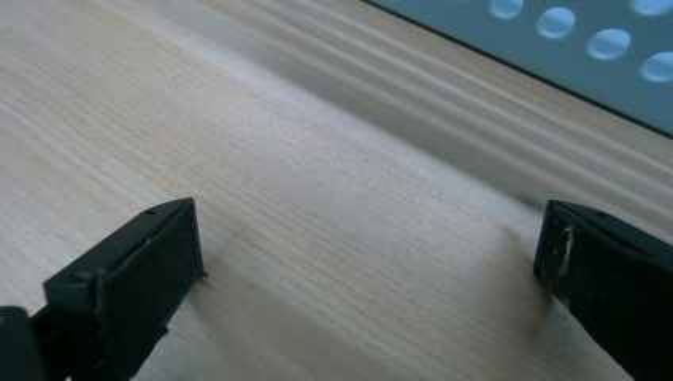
Q1. Given the surface at <145, 277> and the surface at <313, 270>, return the one farther from the camera.
A1. The surface at <313, 270>

Q2. The surface at <535, 72> closer than 300 millimetres to the lens?
A2. Yes

Q3. Please compute the straight-line distance between the surface at <462, 218> and the surface at <176, 175>.
A3. 88 millimetres

